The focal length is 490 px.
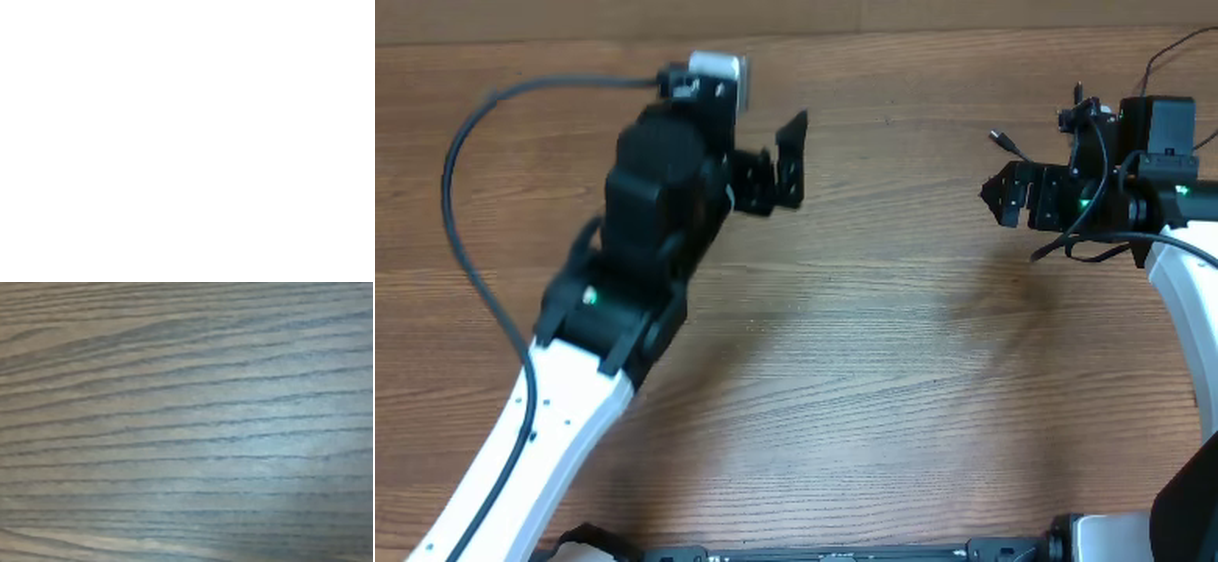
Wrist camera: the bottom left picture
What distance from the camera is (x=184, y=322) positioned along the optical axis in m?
0.268

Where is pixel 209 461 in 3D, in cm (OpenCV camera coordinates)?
(1.1, 2.0, 25.6)

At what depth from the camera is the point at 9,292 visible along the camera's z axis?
0.295m

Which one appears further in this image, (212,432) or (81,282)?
(81,282)

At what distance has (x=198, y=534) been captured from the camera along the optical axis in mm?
253

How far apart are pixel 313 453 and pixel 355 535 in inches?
1.67

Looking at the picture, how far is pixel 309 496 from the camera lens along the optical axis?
24.4cm

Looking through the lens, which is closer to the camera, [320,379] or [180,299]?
[320,379]

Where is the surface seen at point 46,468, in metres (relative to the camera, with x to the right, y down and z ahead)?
(-0.081, 0.027, 0.276)

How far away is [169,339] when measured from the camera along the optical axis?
0.269 metres

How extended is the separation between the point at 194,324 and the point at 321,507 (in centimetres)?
11.4

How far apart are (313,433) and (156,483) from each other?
0.084 m

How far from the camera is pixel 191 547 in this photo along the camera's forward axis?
253 mm

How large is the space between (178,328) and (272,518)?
111 millimetres

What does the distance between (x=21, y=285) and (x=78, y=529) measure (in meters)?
0.154

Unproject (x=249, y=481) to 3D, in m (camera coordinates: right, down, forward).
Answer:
(0.031, 0.030, 0.250)

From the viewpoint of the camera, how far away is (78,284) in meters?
0.285

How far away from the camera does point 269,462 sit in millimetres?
250

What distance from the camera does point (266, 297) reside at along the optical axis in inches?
10.23

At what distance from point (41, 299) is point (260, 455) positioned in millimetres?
160

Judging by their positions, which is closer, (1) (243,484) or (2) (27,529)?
(1) (243,484)
